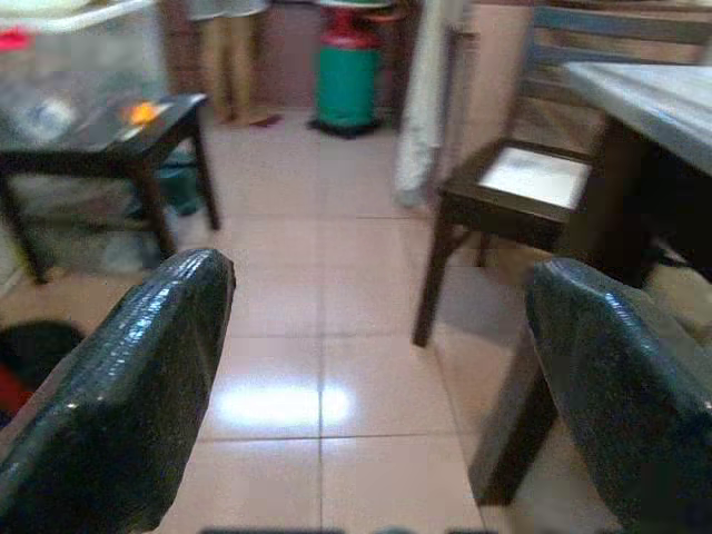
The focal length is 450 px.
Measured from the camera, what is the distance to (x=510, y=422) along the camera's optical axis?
0.67 m

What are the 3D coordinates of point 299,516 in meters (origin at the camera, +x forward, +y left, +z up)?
(0.798, 0.098, -0.451)

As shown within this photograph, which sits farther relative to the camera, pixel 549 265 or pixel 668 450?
pixel 549 265

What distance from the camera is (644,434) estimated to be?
64 millimetres

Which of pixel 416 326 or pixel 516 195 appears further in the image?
pixel 416 326

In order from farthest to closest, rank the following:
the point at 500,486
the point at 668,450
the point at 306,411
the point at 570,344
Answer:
the point at 306,411 → the point at 500,486 → the point at 570,344 → the point at 668,450

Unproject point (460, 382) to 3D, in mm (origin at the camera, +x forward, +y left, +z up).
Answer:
(1009, -233, -269)

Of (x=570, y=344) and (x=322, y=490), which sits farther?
(x=322, y=490)

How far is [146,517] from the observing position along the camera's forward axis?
2.75 inches

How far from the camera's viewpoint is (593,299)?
75 millimetres

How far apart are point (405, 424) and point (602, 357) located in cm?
91.7

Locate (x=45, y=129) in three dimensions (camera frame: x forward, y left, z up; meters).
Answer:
(0.899, 0.617, 0.262)

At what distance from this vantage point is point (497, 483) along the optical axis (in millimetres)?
762

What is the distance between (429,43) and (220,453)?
1149mm

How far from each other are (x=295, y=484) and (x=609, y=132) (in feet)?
2.50

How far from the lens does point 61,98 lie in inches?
34.41

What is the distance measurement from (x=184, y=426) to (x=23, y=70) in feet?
3.40

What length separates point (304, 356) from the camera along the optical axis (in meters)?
1.07

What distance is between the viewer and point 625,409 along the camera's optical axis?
68mm

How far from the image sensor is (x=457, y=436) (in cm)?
90.8

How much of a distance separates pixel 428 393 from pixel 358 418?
165 mm

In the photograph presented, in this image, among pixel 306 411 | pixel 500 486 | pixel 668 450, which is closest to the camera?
pixel 668 450

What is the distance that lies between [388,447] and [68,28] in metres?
0.97
